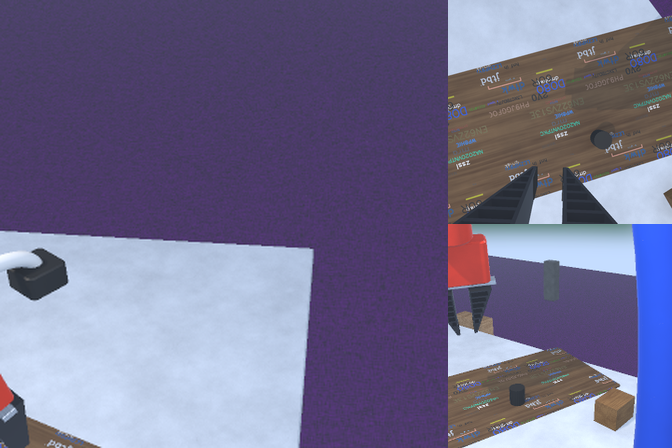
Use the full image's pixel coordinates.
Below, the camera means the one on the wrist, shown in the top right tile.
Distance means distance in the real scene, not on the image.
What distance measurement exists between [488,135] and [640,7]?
30.9cm

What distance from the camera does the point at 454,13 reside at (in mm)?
296

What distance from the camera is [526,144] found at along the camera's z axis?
298mm

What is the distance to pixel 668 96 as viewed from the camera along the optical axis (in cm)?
30.7

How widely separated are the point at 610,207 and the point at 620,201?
0.058ft

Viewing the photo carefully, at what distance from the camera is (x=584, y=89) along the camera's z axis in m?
0.302

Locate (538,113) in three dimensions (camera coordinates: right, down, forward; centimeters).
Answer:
(-3.2, 0.2, 29.9)

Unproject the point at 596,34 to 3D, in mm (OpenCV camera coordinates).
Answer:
(57, -120, 304)

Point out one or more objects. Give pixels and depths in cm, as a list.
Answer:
- cap (601, 139): 27.3 cm

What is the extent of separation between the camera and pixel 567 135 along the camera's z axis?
0.300m

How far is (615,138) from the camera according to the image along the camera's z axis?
0.994 feet

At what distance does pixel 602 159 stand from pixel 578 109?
0.279ft

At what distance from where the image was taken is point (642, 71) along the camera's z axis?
1.003ft

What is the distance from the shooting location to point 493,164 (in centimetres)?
29.6

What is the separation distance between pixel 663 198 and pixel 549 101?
0.235 meters
